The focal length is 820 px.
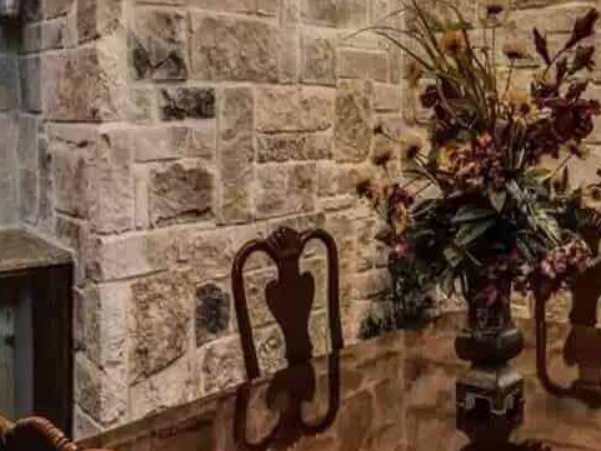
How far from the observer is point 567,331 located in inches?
89.5

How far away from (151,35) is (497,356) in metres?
1.36

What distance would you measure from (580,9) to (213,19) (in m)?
1.39

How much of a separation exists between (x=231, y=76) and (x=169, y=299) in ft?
2.33

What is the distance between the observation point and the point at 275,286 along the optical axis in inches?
83.6

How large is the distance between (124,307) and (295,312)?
1.77 feet

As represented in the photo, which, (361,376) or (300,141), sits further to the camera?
(300,141)

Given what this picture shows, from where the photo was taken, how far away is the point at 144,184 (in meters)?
2.42

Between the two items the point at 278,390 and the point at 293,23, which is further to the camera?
the point at 293,23

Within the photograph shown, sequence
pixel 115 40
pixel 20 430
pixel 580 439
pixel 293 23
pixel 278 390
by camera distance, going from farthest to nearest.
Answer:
1. pixel 293 23
2. pixel 115 40
3. pixel 278 390
4. pixel 580 439
5. pixel 20 430

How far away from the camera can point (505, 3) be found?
3.14 meters

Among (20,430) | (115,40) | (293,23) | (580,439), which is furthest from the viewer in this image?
(293,23)

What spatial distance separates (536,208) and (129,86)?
1286mm

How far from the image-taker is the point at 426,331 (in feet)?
7.52

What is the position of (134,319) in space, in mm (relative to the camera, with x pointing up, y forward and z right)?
(-252, 2443, -455)

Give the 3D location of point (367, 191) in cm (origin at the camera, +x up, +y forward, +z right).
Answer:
(7, 168, 14)

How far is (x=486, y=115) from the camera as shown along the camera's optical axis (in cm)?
154

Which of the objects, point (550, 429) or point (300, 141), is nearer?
point (550, 429)

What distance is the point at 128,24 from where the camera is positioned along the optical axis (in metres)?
2.33

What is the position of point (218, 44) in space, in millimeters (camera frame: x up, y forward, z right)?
(571, 2577, -254)

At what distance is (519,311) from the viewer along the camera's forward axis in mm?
3235

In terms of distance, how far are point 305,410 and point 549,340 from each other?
0.78m

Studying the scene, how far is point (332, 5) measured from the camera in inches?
118
